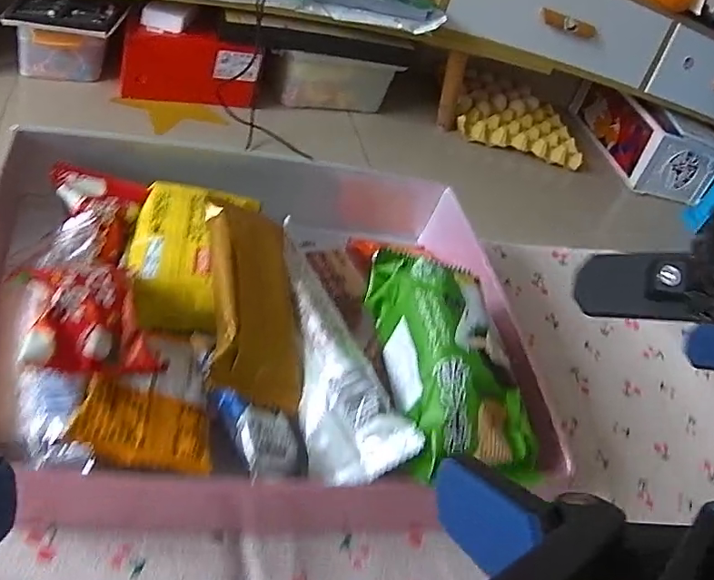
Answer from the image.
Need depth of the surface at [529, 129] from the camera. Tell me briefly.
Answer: The surface at [529, 129] sits 1334 millimeters from the camera.
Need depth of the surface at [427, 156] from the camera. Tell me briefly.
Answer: The surface at [427, 156] sits 1184 millimeters from the camera.
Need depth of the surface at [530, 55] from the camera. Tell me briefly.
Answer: The surface at [530, 55] sits 1153 millimeters from the camera.
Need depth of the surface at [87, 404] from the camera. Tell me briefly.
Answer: The surface at [87, 404] sits 217 millimeters from the camera.
